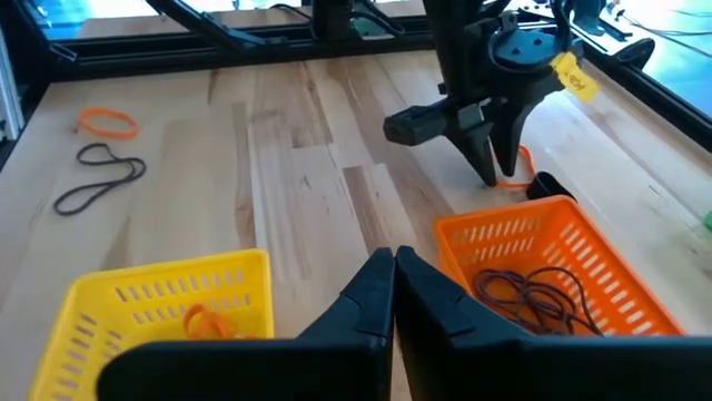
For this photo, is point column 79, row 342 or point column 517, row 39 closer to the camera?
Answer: Point column 79, row 342
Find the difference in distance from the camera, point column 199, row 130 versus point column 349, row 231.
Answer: 3 inches
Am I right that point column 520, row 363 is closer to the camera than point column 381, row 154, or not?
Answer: Yes
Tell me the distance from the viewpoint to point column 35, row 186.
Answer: 13 inches
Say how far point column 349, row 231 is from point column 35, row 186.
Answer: 11 inches
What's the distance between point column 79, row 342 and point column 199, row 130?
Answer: 10 inches
